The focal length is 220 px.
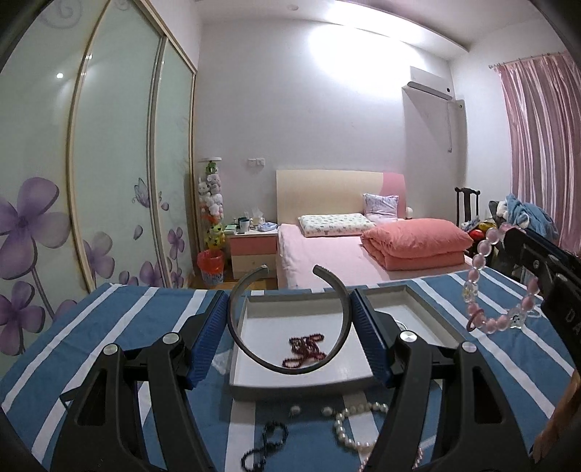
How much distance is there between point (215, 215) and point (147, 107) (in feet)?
3.904

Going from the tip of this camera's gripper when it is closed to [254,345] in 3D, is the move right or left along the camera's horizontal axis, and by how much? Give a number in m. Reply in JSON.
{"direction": "left", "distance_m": 0.052}

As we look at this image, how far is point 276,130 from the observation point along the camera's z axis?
6.918 ft

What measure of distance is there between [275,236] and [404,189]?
1564mm

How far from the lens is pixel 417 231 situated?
123.7cm

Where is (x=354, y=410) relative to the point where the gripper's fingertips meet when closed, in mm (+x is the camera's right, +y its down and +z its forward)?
(72, 157, 53)

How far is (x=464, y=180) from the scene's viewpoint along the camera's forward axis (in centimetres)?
235.3

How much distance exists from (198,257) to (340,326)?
182.7cm

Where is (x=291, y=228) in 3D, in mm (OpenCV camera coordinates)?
(12, -68, 2118)

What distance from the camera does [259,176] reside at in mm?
2205

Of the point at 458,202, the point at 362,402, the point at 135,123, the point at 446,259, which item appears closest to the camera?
the point at 362,402

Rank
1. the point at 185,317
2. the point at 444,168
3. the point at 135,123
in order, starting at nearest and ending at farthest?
1. the point at 185,317
2. the point at 135,123
3. the point at 444,168

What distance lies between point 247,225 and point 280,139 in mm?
939

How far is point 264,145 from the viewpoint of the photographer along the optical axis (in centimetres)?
213.7

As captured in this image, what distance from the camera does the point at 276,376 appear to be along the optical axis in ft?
0.806

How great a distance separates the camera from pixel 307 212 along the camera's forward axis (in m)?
2.255

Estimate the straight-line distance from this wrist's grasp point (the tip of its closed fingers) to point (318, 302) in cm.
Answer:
28.2

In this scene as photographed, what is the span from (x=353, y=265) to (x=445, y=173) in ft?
7.320

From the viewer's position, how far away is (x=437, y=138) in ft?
7.420

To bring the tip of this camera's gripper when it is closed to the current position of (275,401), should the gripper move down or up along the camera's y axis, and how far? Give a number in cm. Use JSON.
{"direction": "down", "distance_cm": 15.4}

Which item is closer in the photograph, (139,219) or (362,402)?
(362,402)

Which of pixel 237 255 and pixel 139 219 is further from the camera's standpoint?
pixel 237 255

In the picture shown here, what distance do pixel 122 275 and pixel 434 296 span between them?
1.360 metres

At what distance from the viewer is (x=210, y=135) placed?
2046mm

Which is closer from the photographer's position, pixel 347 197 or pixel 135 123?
pixel 135 123

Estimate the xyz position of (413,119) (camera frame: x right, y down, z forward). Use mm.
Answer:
(1528, -1435, 2181)

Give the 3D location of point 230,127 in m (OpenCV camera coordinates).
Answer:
(-0.611, -1.103, 2.053)
